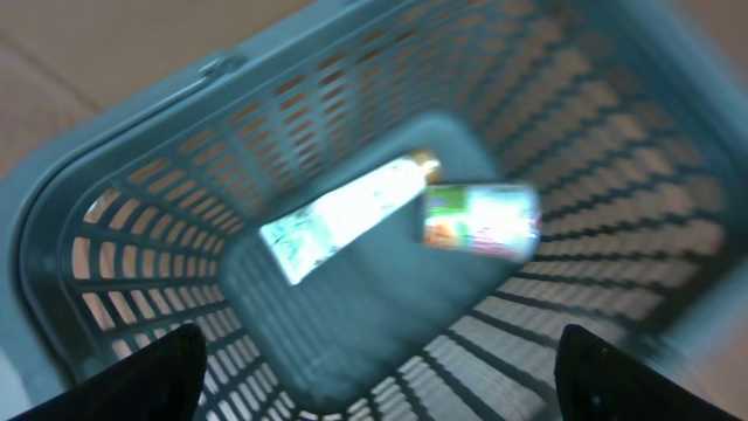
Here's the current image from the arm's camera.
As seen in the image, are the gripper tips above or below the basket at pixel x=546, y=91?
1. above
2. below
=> 2.
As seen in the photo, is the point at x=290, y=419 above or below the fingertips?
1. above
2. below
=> 2.
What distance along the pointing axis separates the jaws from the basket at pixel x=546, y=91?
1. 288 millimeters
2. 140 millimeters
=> 1.
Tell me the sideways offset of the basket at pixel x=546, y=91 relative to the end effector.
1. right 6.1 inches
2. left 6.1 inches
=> 1.
